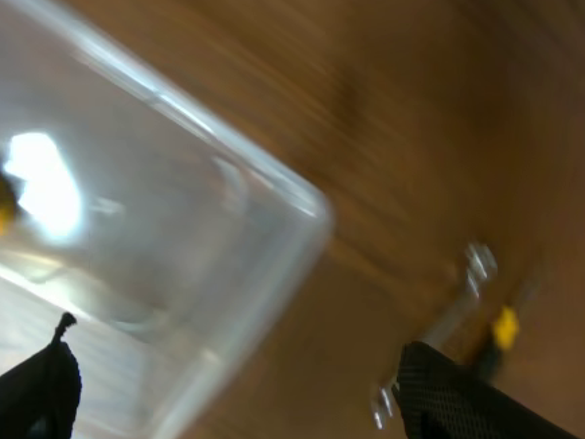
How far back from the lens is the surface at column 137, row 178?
29.0 centimetres

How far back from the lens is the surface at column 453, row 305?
37.3 centimetres

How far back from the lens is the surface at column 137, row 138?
28.4 centimetres

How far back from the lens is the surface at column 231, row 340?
33.5 centimetres

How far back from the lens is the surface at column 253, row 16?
28.5 centimetres

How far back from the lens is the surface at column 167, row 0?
27.0 centimetres

